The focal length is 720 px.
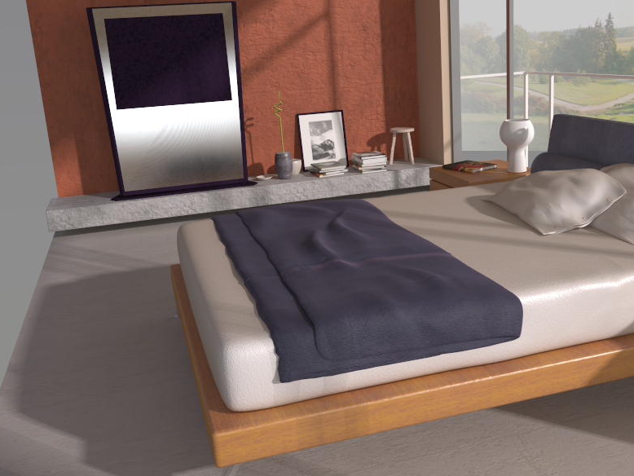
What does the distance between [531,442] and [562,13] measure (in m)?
21.3

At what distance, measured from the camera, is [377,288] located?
262 centimetres

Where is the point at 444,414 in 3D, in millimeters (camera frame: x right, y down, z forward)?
(444, 614, 2505)

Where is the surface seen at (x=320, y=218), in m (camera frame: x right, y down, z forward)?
(0.02, -0.10, 3.70)

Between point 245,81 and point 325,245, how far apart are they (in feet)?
13.0

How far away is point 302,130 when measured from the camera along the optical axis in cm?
694

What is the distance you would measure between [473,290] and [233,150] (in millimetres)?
4143

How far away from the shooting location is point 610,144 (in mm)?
3851

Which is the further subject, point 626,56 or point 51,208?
point 626,56

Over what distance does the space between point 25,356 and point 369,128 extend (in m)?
4.26

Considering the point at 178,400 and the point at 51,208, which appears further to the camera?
the point at 51,208

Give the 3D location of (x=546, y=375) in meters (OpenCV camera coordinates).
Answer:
(0.83, 0.50, 2.58)

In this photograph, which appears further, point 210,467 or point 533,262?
point 533,262

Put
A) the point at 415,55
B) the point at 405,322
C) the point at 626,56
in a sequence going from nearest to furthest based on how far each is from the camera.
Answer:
the point at 405,322 → the point at 415,55 → the point at 626,56

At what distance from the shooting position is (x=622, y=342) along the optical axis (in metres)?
2.69

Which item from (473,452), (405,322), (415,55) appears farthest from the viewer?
(415,55)

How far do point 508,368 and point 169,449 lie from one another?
52.1 inches

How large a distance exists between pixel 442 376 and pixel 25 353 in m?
2.35

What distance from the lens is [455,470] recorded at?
2.52m

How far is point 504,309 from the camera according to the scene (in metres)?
2.50

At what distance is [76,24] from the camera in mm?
6257

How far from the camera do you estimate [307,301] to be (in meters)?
2.55

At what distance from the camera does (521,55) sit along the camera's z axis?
877 inches
